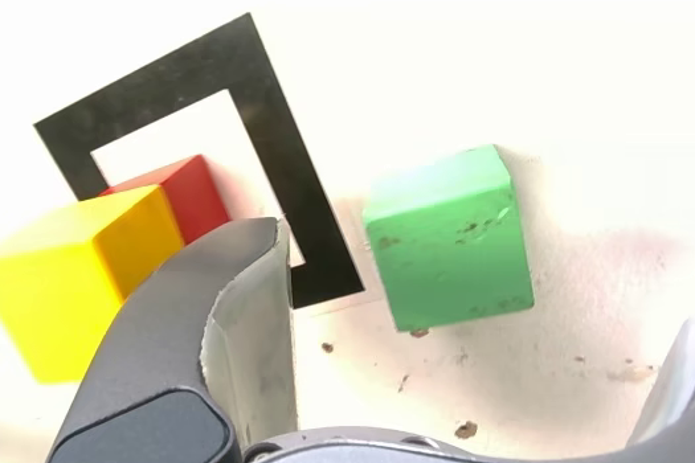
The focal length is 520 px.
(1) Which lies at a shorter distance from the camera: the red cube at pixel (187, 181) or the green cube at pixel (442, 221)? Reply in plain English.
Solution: When the red cube at pixel (187, 181) and the green cube at pixel (442, 221) are compared by distance to the camera, the closer is the green cube.
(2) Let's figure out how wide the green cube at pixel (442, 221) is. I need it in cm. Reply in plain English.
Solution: The true width of the green cube at pixel (442, 221) is 3.9 cm.
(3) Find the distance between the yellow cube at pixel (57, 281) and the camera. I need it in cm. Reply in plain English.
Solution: The photo places the yellow cube at pixel (57, 281) at a depth of 12.7 cm.
